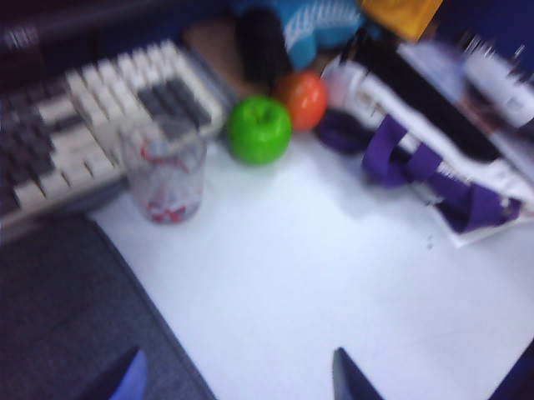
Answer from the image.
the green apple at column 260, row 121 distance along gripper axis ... 37 centimeters
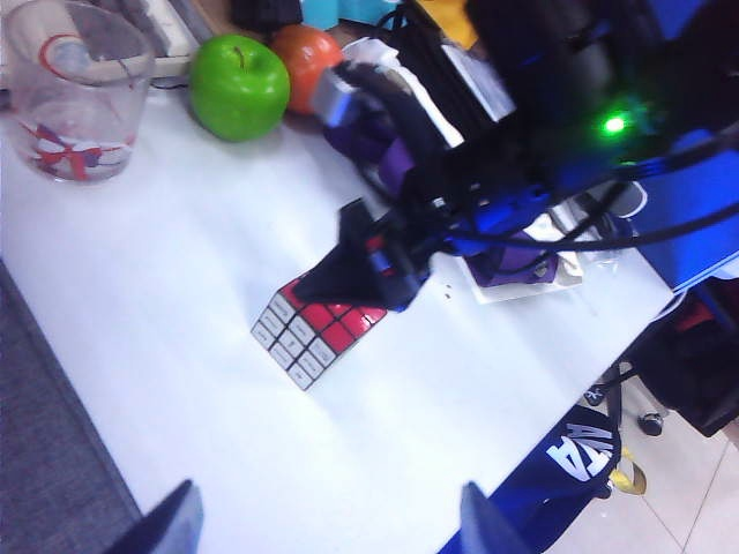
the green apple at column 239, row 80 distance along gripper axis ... 36 centimeters
